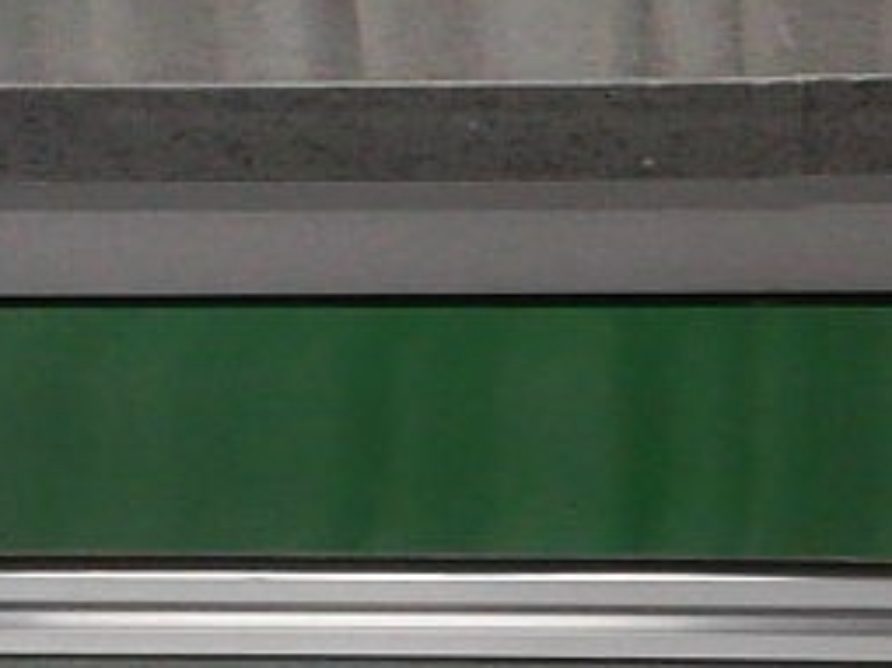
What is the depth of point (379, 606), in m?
0.366
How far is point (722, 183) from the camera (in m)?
0.673
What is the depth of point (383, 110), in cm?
65.3
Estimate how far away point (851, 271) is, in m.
0.686
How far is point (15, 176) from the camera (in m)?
0.678
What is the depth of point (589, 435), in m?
0.412
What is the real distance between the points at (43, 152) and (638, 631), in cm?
39.5
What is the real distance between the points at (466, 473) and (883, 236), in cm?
33.5
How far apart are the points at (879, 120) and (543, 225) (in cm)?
13.6
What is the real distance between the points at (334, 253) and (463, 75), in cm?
9.3
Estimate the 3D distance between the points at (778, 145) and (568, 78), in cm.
8.3
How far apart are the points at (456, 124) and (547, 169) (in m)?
0.041
